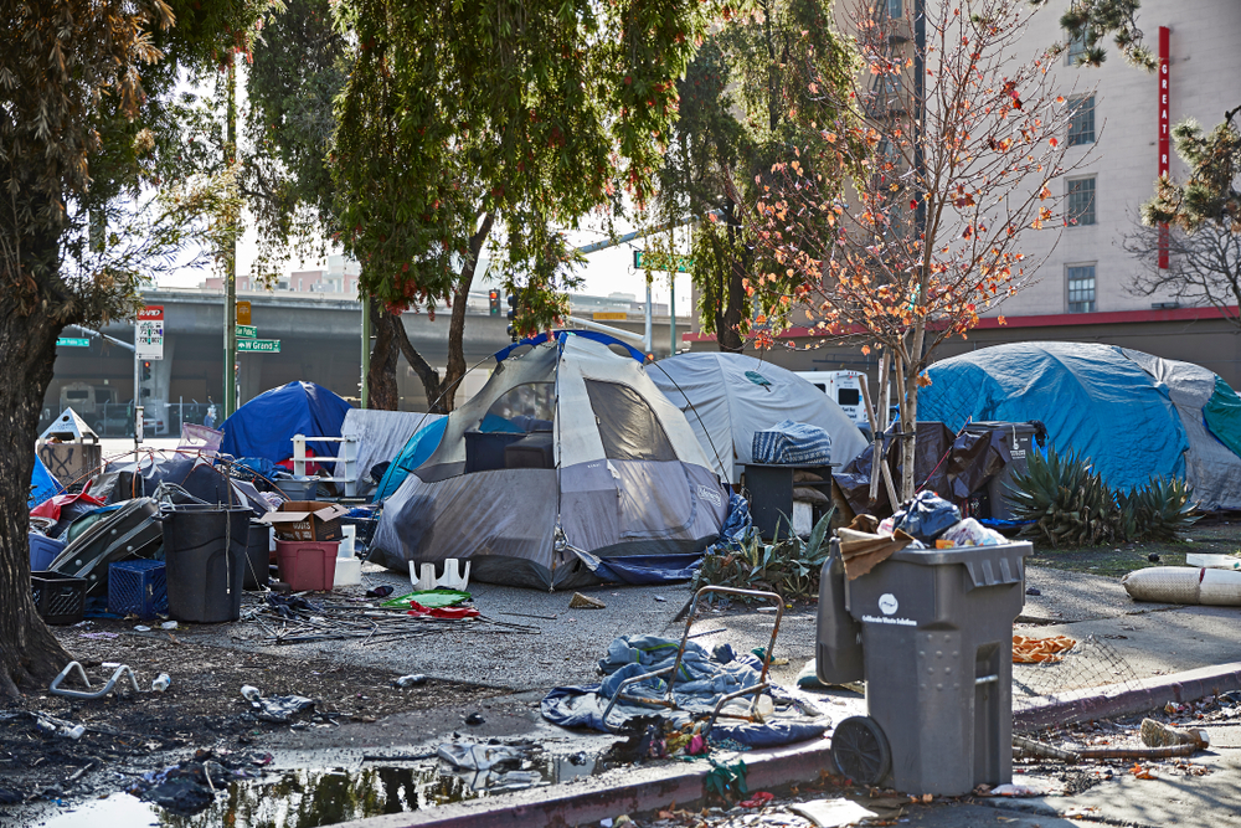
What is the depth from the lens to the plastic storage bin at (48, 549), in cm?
975.0
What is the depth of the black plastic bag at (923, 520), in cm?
505.1
